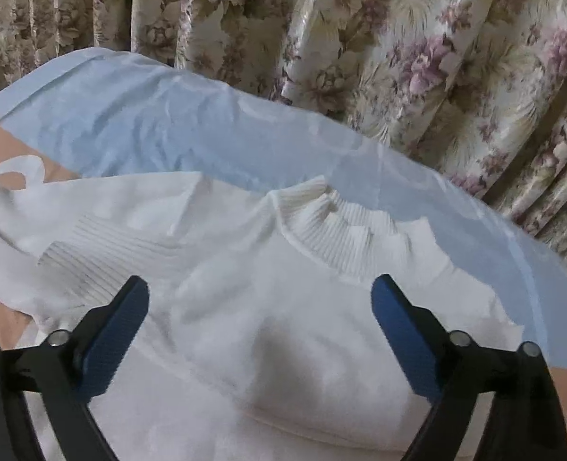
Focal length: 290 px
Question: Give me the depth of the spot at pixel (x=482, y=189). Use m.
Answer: About 0.495 m from the camera.

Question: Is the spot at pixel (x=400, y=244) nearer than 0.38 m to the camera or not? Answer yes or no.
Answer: yes

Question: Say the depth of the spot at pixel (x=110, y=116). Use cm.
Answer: Maybe 26.2 cm.

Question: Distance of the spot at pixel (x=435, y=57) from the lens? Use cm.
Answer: 35.6 cm, roughly.

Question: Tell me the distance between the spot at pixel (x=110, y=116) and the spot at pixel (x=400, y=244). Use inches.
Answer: Close to 13.0 in.

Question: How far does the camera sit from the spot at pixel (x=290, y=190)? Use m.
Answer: Depth: 0.258 m.

